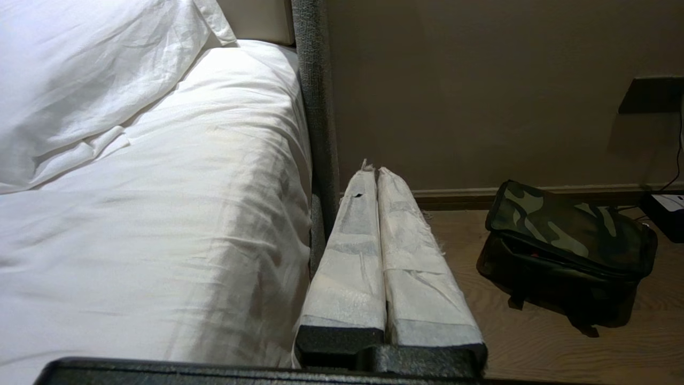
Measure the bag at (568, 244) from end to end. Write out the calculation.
Physical span ~ 26.8 cm
Opposite edges: (547, 307), (583, 202)
Span in the image = sqrt((583 - 547)**2 + (307 - 202)**2) = 111 px
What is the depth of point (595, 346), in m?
0.754
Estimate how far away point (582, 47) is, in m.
0.785
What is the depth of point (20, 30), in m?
0.388
